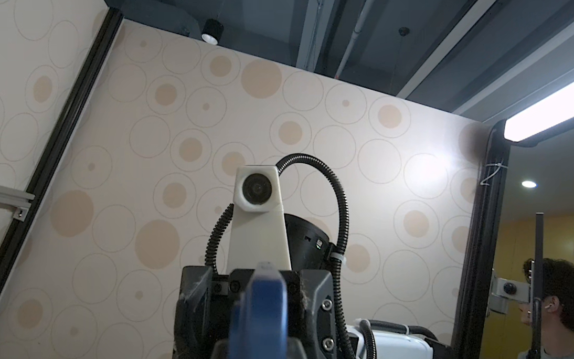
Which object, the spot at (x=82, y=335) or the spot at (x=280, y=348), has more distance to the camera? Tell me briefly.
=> It's the spot at (x=82, y=335).
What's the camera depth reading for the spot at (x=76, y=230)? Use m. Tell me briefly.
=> Looks like 0.798 m.
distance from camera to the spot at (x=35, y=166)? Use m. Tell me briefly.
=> Its depth is about 0.779 m.
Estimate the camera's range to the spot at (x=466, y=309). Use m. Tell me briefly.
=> 0.795 m, roughly.
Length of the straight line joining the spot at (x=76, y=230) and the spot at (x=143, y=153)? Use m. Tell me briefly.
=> About 0.227 m, straight-line.
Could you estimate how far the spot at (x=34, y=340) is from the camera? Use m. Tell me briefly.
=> It's about 0.755 m away.
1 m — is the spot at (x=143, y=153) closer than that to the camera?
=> Yes.
